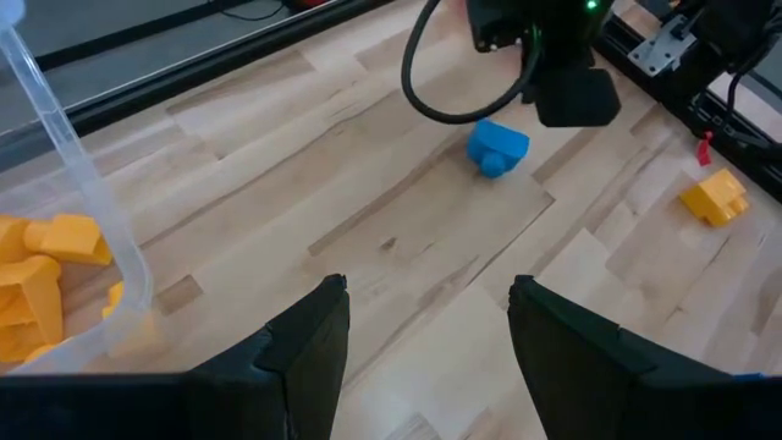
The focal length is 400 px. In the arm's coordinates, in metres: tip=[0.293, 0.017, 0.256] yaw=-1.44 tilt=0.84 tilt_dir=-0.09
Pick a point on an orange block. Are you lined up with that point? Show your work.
Orange block: pixel (15, 252)
Spot straight below the gripper: (335, 380)
Offset right in the picture ~ -0.257 m
Offset up in the picture ~ 0.086 m
Picture right, in the arm's axes = (cos(yaw), sin(yaw)) = (cos(-1.44), sin(-1.44)) = (0.130, -0.991)
Picture up, in the arm's axes = (-sin(yaw), cos(yaw)) = (0.991, 0.130)
Move = offset right * picture right + offset up * picture up = -0.257 * (0.130, -0.991) + 0.086 * (0.991, 0.130) = (0.052, 0.266) m
New position = tip + move = (0.293, 0.017) + (0.052, 0.266) = (0.345, 0.283) m
Distance to move = sqrt(0.052**2 + 0.266**2) = 0.271 m
Lined up (within 0.02 m)? 0.271 >= 0.02, so no
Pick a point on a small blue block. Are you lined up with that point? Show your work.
Small blue block: pixel (497, 146)
Spot straight below the gripper: (335, 380)
Offset right in the picture ~ 0.160 m
Offset up in the picture ~ 0.242 m
Picture right, in the arm's axes = (cos(yaw), sin(yaw)) = (cos(-1.44), sin(-1.44)) = (0.130, -0.991)
Picture up, in the arm's axes = (-sin(yaw), cos(yaw)) = (0.991, 0.130)
Move = offset right * picture right + offset up * picture up = 0.160 * (0.130, -0.991) + 0.242 * (0.991, 0.130) = (0.261, -0.127) m
New position = tip + move = (0.293, 0.017) + (0.261, -0.127) = (0.554, -0.110) m
Distance to move = sqrt(0.261**2 + (-0.127)**2) = 0.290 m
Lined up (within 0.02 m)? 0.290 >= 0.02, so no
